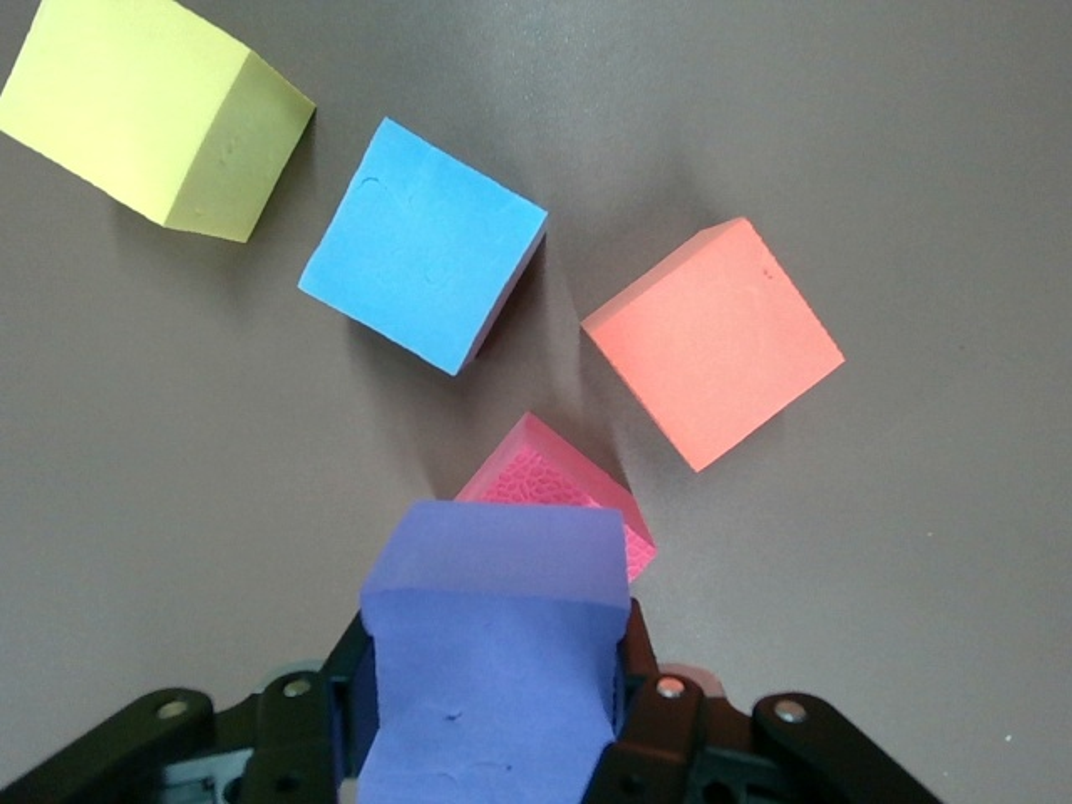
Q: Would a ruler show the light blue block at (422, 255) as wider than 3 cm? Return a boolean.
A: True
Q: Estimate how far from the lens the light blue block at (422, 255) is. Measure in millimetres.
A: Close to 208 mm.
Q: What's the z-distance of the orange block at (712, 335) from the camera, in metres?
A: The camera is 0.211 m from the orange block at (712, 335).
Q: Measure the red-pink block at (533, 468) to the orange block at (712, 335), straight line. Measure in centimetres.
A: approx 7.3 cm
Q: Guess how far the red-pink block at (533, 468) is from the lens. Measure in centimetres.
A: Somewhere near 21.7 cm.
